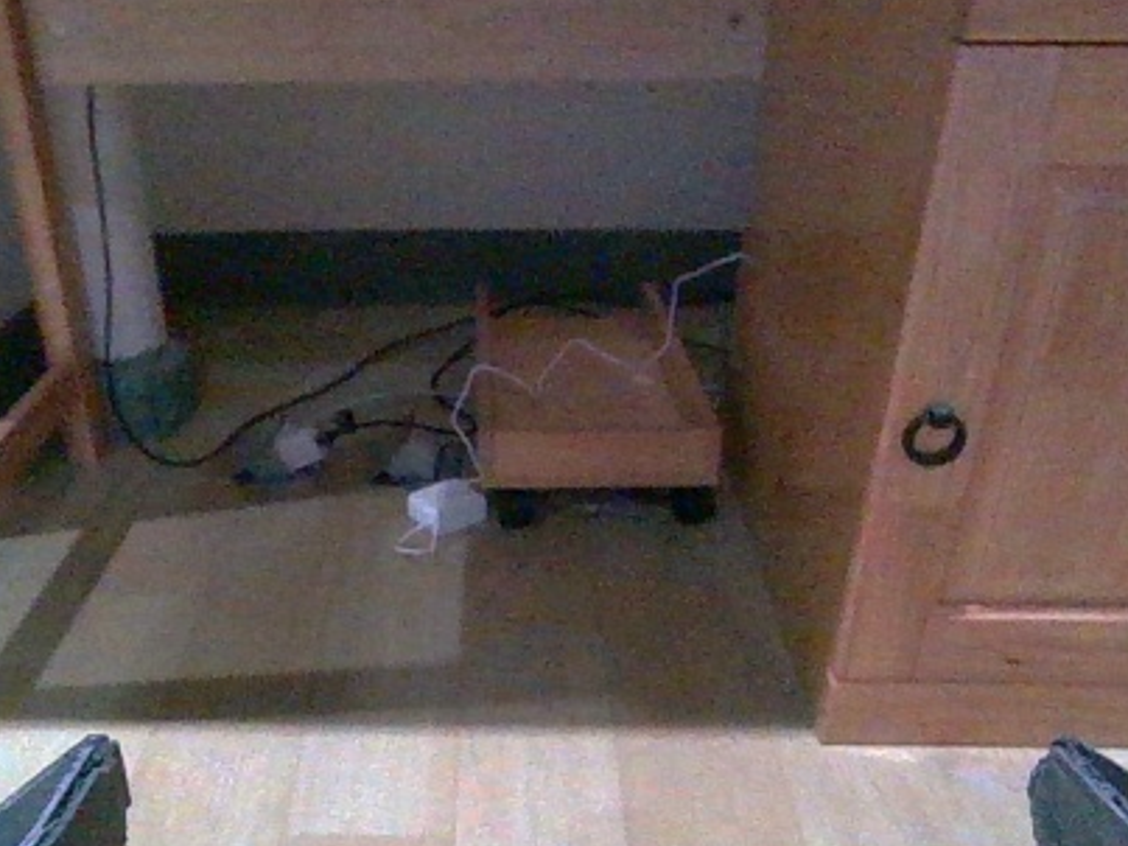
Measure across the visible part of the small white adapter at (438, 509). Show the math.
Actual size ≈ 7.9 cm
Opposite edges: (414, 519), (482, 494)
Size in the image = √((482 - 414)² + (519 - 494)²) = 72 px
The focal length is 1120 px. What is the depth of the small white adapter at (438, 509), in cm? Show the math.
Distance from the camera = focal length · actual size / size in the image = 1120 · 7.9 / 72 = 122.9 cm
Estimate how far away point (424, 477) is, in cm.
126.7
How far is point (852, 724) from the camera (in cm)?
91.0
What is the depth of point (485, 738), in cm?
90.9
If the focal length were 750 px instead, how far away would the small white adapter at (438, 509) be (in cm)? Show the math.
Distance from the camera = focal length · actual size / size in the image = 750 · 7.9 / 72 = 82.3 cm
